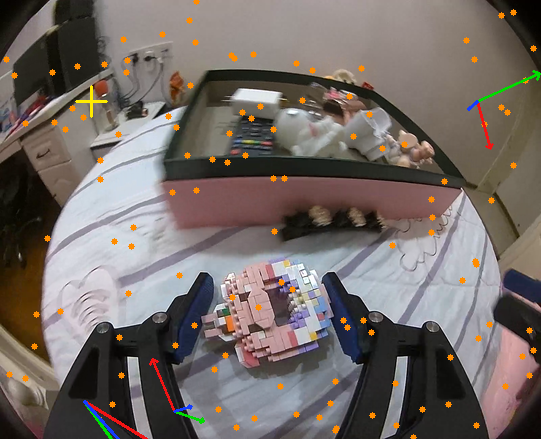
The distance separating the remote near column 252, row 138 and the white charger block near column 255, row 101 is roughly 4.8 cm.
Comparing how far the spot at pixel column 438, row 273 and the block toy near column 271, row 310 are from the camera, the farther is the spot at pixel column 438, row 273.
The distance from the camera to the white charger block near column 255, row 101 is 19.7 cm.
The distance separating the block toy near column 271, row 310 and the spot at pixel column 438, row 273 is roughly 16.5 cm.
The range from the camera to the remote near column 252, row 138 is 19.2 cm.
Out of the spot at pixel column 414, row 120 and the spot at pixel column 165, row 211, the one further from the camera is the spot at pixel column 414, row 120.
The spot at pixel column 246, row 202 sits 13.2 cm from the camera.
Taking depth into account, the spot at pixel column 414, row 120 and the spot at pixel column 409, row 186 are 154.1 cm apart.
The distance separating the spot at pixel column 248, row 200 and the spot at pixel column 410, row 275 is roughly 14.0 cm.
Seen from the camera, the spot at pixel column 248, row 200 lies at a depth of 13.1 cm.
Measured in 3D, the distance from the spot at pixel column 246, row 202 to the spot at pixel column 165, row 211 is 6.8 cm.
